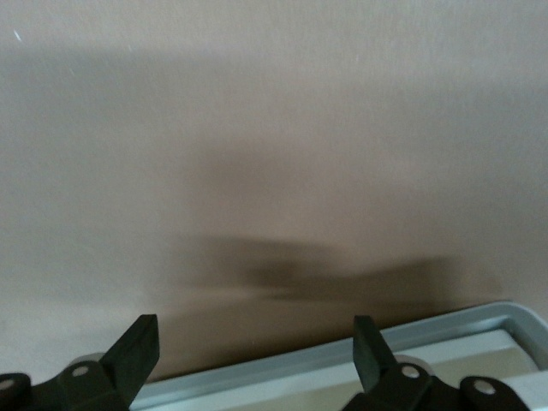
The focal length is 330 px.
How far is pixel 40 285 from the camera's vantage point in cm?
19.9

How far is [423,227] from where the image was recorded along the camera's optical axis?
0.178m

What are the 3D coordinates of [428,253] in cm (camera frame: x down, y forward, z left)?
(2.5, 18.5, -8.5)

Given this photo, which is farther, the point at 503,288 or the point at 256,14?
the point at 503,288

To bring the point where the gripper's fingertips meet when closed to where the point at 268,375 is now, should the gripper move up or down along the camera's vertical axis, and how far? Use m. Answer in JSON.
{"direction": "down", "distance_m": 0.044}

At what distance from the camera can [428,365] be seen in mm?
176

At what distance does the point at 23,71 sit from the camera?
0.145 metres

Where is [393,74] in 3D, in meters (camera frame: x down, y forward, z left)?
(-0.059, 0.144, -0.051)

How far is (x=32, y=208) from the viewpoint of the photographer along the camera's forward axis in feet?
0.577

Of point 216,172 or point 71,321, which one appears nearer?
point 216,172

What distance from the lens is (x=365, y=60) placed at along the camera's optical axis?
14.2 centimetres

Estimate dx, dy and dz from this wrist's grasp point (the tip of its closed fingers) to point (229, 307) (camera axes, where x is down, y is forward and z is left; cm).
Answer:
(-0.1, 4.1, 1.9)

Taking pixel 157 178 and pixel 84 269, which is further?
pixel 84 269

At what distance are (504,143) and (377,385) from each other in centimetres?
12.9

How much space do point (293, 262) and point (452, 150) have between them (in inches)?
3.94

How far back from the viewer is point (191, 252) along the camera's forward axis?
0.187 m

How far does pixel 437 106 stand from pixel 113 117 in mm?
149

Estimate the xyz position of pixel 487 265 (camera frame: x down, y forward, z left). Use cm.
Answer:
(3.3, 18.9, -12.1)

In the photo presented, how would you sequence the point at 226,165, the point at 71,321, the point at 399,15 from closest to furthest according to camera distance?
the point at 399,15 < the point at 226,165 < the point at 71,321

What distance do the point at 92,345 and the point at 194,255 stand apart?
4.21 inches

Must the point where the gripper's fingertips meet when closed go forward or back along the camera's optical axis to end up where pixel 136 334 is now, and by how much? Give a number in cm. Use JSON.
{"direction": "back", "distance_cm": 3.4}

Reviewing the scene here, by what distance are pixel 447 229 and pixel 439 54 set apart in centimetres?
8.9

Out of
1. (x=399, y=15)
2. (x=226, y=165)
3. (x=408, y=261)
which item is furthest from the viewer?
(x=408, y=261)

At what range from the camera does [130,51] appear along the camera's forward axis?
0.141m

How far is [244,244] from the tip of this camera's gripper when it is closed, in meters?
0.048

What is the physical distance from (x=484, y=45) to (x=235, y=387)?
0.229 meters

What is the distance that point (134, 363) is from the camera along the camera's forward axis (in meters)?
0.127
